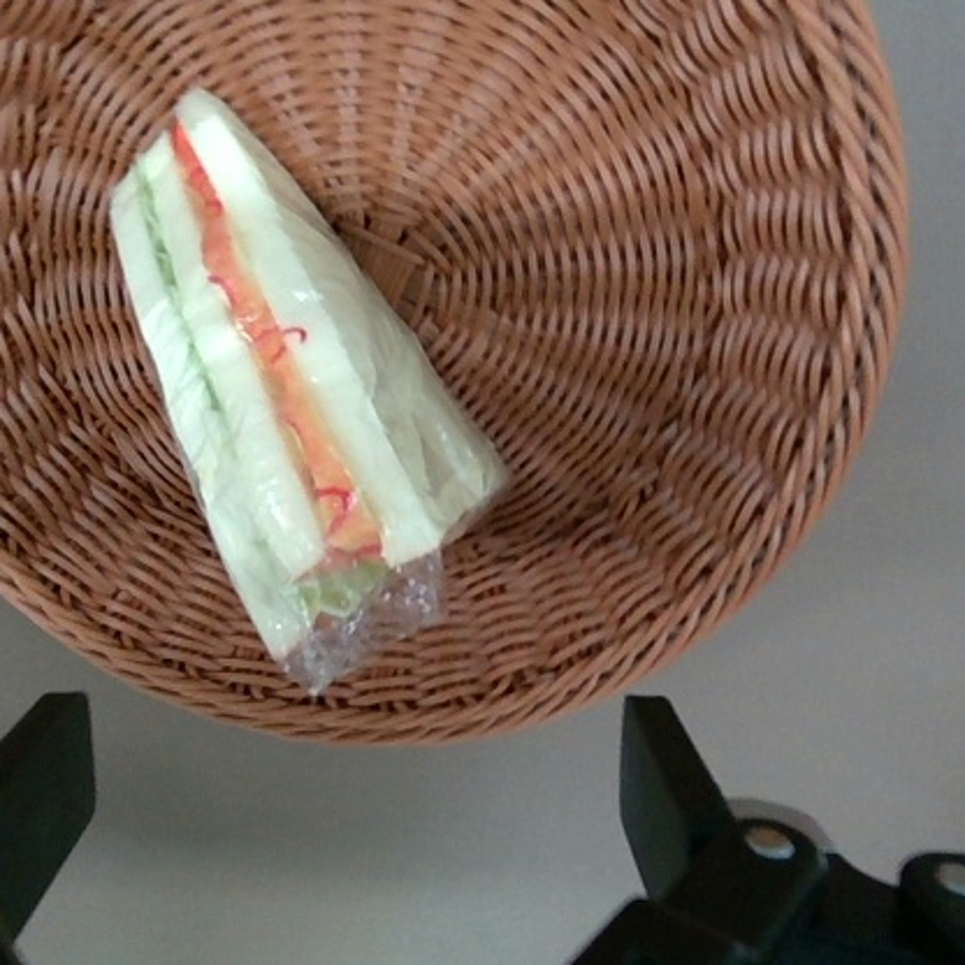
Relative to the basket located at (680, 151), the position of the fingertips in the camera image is lower.
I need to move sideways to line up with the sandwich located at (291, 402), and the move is 2cm left.
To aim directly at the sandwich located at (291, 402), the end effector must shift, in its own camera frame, up.
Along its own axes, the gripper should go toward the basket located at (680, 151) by 9cm right and 11cm up.
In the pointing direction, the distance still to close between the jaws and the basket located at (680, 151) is 12cm.
